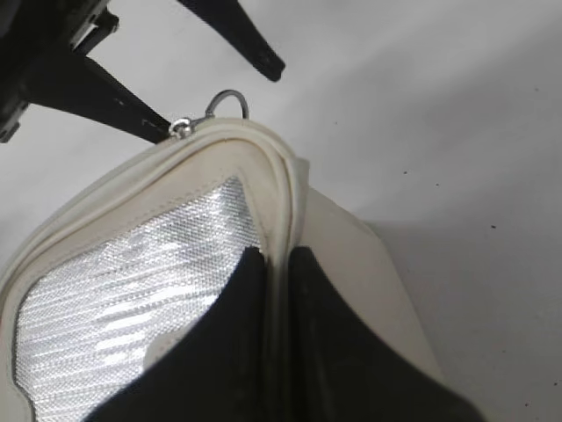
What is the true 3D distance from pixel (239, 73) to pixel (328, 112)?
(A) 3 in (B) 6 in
(A)

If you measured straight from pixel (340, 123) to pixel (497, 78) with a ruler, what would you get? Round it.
3 in

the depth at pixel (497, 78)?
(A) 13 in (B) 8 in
(B)

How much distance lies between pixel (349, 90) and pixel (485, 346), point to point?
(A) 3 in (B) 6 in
(B)

